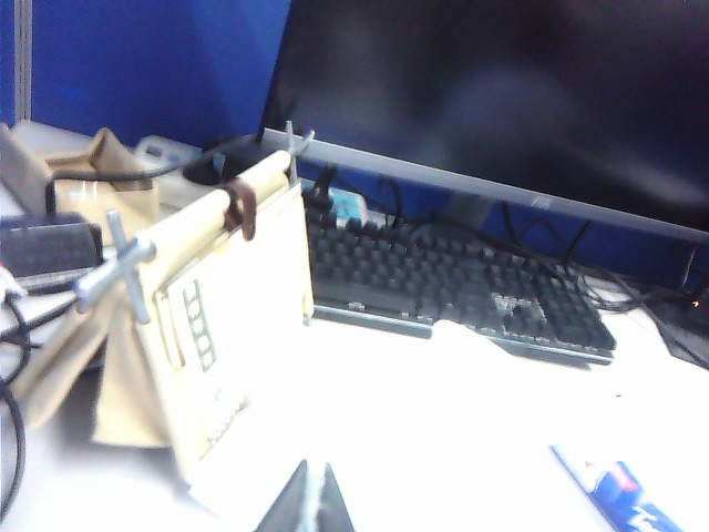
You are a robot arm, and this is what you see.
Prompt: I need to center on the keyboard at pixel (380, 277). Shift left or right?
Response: Right.

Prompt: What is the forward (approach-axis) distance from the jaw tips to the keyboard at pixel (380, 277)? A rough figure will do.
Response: Roughly 0.37m.

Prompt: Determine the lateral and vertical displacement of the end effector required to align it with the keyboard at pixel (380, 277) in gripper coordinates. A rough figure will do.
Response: 0.02m right, 0.17m down.

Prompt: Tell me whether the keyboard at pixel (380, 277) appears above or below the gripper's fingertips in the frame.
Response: Above.

